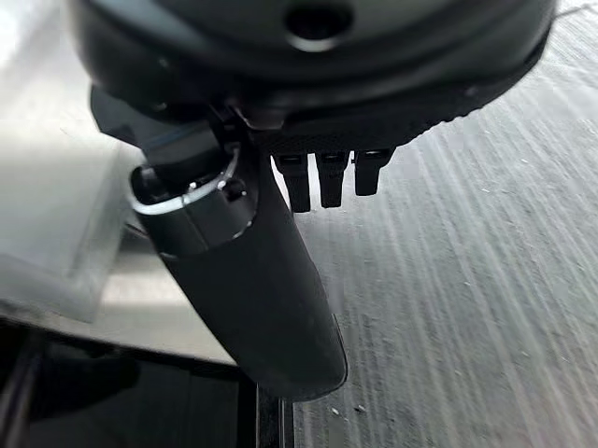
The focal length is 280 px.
**Question:** How far away from the viewer does the spot at pixel [37, 408] sit, in cm? Return JSON.
**Answer:** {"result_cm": 13}

**Question:** Would you say the spot at pixel [302, 292] lies more than 17 centimetres from where the camera is? Return JSON.
**Answer:** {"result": false}

**Question:** Determine the distance from the spot at pixel [180, 426] to the spot at pixel [37, 408]. In cm, please. Return JSON.
**Answer:** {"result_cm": 8}

**Question:** For my depth test, please say which of the spot at pixel [515, 422] and the spot at pixel [286, 27] is the farther object. Return JSON.
**Answer:** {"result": "spot at pixel [515, 422]"}

